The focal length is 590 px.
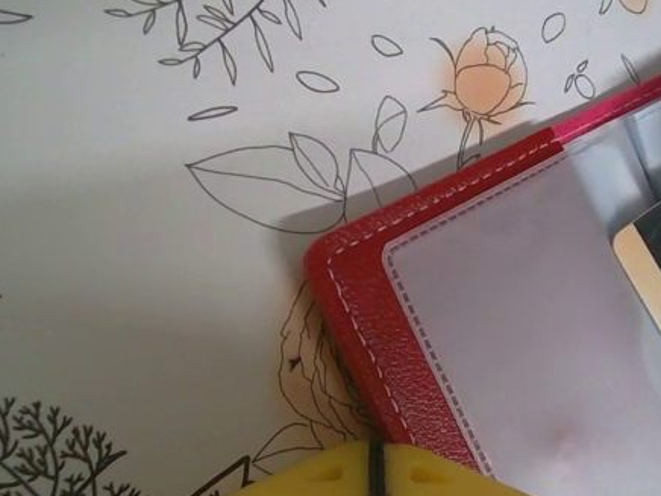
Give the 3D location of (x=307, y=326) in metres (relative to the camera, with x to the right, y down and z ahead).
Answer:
(-0.004, 0.013, 0.096)

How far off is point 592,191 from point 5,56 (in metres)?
0.101

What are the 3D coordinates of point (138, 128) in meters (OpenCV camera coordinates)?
(-0.029, -0.018, 0.091)

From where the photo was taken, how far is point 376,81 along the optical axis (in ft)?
0.346

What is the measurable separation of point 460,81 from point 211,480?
82 millimetres

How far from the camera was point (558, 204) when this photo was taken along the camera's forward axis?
0.108 m

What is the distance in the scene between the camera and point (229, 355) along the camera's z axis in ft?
0.300

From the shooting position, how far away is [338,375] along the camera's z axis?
9.7 centimetres

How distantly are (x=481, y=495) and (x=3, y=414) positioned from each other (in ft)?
0.209

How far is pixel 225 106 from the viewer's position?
0.096 m

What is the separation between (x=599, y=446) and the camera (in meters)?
0.102

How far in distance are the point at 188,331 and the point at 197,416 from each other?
0.013 metres

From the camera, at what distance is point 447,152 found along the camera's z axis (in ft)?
0.356

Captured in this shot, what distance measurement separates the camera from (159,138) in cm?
9.2

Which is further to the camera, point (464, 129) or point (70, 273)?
point (464, 129)

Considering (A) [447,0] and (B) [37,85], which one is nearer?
(B) [37,85]

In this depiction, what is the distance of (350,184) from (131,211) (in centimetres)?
3.6

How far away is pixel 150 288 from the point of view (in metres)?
0.089

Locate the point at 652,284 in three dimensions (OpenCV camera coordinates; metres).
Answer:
(0.063, 0.007, 0.111)

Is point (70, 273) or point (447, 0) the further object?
point (447, 0)
